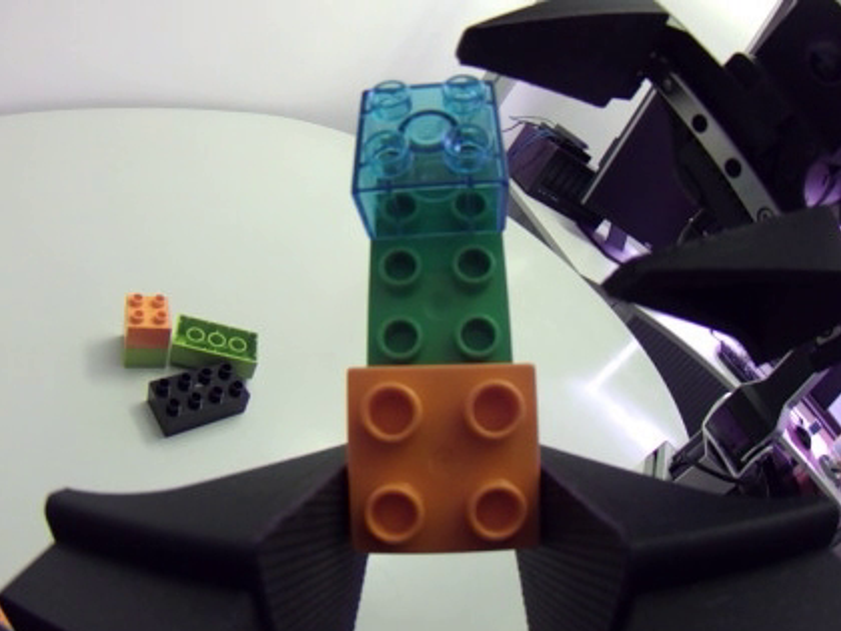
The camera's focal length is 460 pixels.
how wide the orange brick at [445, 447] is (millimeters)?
36 mm
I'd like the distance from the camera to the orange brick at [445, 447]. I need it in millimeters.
82 mm
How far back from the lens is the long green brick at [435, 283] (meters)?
0.096 m
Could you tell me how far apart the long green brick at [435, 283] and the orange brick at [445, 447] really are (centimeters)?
3.4 cm
